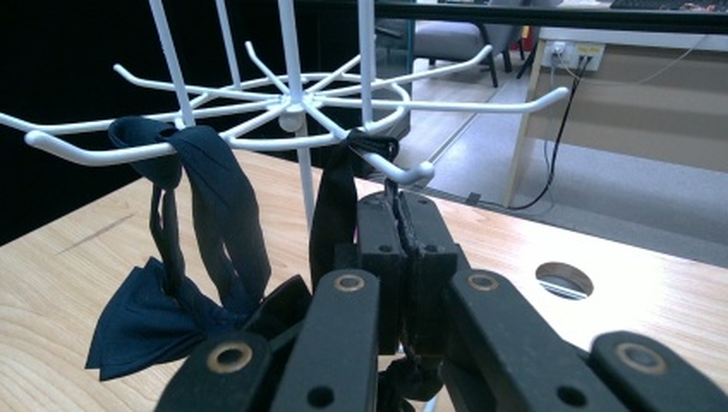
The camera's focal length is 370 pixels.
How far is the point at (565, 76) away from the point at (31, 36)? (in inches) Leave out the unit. 54.3
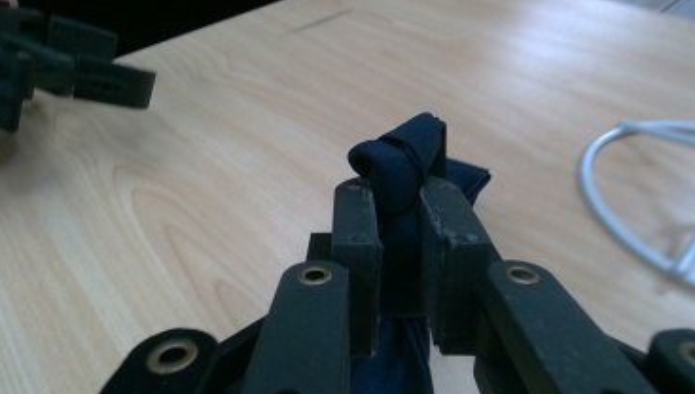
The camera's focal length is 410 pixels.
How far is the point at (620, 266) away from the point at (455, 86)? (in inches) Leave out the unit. 6.7
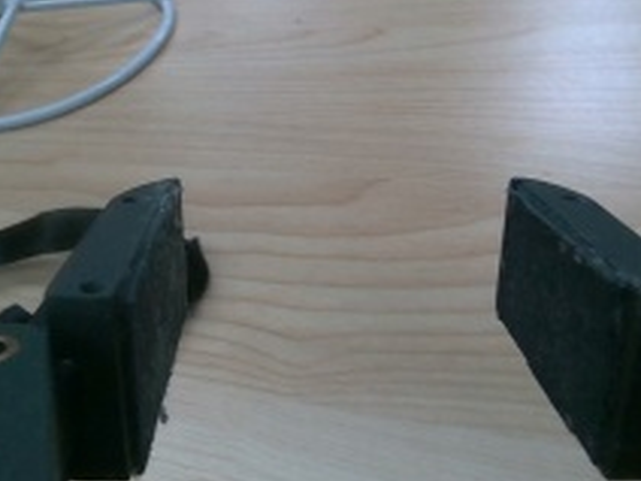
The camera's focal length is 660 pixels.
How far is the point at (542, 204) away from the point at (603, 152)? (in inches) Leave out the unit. 5.6
